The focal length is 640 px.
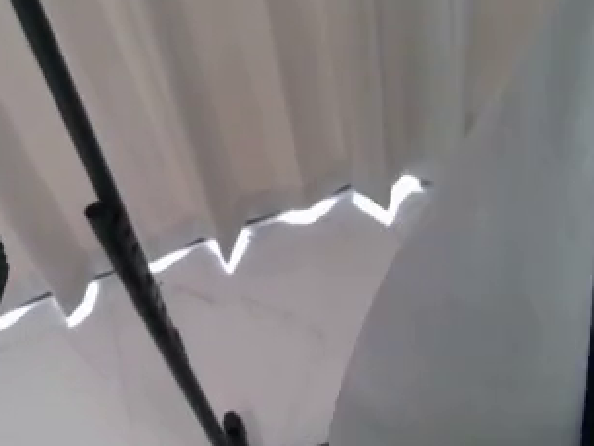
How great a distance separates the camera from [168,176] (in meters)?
1.327

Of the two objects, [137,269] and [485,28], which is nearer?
[137,269]

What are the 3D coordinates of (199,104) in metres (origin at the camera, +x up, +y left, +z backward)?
(0.228, 0.194, -1.235)

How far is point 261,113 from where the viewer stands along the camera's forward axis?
51.76 inches

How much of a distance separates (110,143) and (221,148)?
0.228 metres

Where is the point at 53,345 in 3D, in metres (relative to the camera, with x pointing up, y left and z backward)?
(-0.266, 0.531, -1.304)

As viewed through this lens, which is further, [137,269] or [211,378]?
[211,378]

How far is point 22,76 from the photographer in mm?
1087

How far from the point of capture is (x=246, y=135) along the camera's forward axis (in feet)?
4.394

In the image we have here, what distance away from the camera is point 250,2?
1159mm

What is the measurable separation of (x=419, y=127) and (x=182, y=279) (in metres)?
0.619

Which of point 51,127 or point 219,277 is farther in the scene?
point 219,277

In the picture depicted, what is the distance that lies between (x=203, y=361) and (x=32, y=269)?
42.3 centimetres

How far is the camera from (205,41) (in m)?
1.175

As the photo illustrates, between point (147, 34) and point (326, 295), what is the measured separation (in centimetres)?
62.9

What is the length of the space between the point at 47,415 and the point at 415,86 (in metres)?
1.013

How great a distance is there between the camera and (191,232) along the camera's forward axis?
1439 millimetres

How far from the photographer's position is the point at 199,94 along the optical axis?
4.026 feet

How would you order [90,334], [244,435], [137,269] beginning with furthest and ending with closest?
[90,334]
[244,435]
[137,269]

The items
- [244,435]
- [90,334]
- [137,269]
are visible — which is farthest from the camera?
[90,334]

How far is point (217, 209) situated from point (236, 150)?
13.0 centimetres

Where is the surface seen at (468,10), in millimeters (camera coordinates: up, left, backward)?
(407, -320, -1328)

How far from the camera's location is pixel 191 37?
45.67 inches
